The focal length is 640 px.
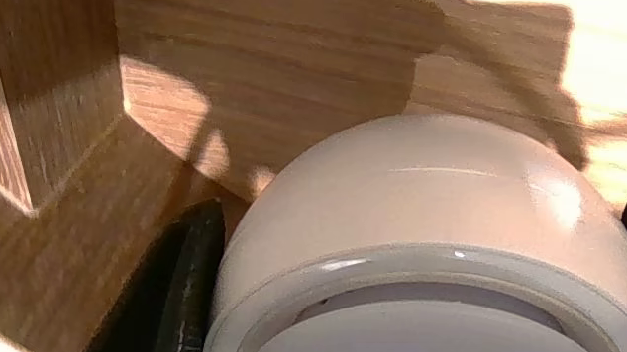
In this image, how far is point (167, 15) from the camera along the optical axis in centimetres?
22.8

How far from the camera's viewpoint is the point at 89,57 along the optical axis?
0.22 meters

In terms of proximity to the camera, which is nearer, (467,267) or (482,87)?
(467,267)

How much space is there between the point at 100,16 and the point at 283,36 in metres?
0.06

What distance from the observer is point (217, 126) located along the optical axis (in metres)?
0.25

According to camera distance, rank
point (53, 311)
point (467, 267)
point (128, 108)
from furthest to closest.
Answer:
point (128, 108) > point (53, 311) > point (467, 267)

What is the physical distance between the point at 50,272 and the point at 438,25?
0.14 m

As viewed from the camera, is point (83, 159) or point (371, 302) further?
point (83, 159)

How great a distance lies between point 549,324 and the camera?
7.9 centimetres

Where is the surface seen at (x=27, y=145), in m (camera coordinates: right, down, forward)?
(-0.082, -0.008, 0.193)

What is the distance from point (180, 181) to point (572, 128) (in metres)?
0.14

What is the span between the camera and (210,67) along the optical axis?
235 mm

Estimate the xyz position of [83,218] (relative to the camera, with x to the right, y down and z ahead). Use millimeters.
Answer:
(-71, 14, 205)

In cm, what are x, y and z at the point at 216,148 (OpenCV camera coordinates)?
(-3.7, -1.0, 25.3)

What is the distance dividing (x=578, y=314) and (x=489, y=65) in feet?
0.47

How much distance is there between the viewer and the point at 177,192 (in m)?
0.24

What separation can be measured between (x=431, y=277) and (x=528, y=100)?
0.15 meters

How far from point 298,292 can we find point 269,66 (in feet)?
0.51

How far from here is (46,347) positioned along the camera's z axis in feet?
0.57

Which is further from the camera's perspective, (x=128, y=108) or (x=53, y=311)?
(x=128, y=108)

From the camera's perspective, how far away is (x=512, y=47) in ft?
0.67

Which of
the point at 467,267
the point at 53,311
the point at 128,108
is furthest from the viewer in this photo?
the point at 128,108

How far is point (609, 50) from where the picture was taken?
0.20 metres
